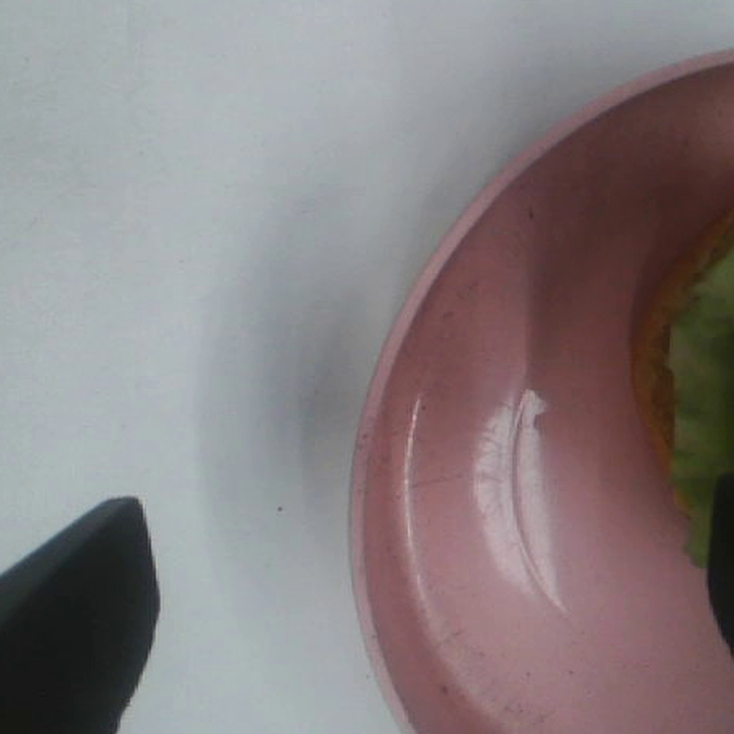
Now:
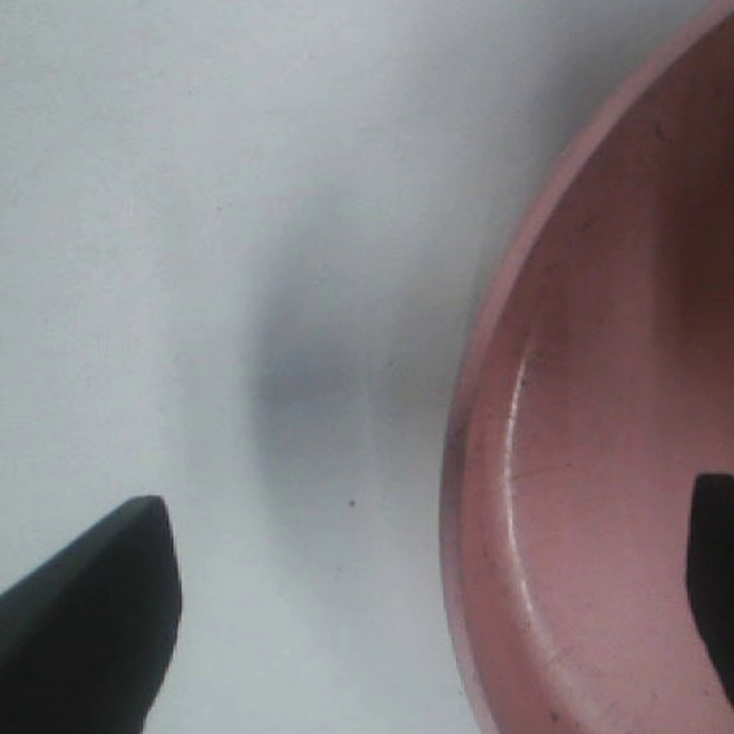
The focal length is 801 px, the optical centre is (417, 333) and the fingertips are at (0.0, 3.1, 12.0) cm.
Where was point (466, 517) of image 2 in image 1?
[373, 519]
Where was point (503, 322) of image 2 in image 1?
[404, 357]
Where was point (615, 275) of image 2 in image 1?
[495, 323]
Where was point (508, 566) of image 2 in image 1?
[406, 560]
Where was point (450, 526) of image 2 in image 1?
[359, 525]
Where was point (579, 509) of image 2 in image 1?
[466, 514]
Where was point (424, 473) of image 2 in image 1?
[341, 483]
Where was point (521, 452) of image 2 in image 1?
[419, 464]
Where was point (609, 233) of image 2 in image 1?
[489, 290]
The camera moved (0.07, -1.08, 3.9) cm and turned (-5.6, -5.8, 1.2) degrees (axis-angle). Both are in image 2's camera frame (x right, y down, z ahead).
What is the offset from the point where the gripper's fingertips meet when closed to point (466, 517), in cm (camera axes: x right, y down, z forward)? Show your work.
Same point in image 1: (373, 519)
Lens distortion: small
Without the rotation = (373, 519) rotated by (5.6, 5.8, -1.2) degrees = (457, 438)
Disparity in y = 438 - 517 = -79 px
Pixels from centre = 438 - 333 = 105 px
Depth = (focal length × move down - pixels from centre × move ahead) / disparity = (801 × (-1.08) - 105 × 3.9) / (-79) = (-865.08 - 409.5) / (-79) = -1274.58 / (-79) = 16.1 cm
Right of the camera = (x - centre x) × depth / focal length = (466 - 417) × 16.1 / 801 = 1.0 cm
Down from the camera = (y - centre y) × depth / focal length = (517 - 333) × 16.1 / 801 = 3.7 cm
Offset = (right, down, depth) - fingertips = (1.0, 3.7, 16.1) - (0.0, 3.1, 12.0) = (1.0, 0.6, 4.1) cm
If I closed now, would that point be between the fingertips? no
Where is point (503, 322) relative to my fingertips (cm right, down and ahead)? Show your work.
Same point in image 1: (404, 357)
Lens distortion: small
Without the rotation = (404, 357) rotated by (5.6, 5.8, -1.2) degrees = (485, 278)
Disparity in y = 278 - 322 = -44 px
Pixels from centre = 278 - 333 = -55 px
Depth = (focal length × move down - pixels from centre × move ahead) / disparity = (801 × (-1.08) - (-55) × 3.9) / (-44) = (-865.08 - (-214.5)) / (-44) = -650.58 / (-44) = 14.8 cm
Right of the camera = (x - centre x) × depth / focal length = (503 - 417) × 14.8 / 801 = 1.6 cm
Down from the camera = (y - centre y) × depth / focal length = (322 - 333) × 14.8 / 801 = -0.2 cm
Offset = (right, down, depth) - fingertips = (1.6, -0.2, 14.8) - (0.0, 3.1, 12.0) = (1.6, -3.3, 2.8) cm
If I closed now, would that point be between the fingertips? no
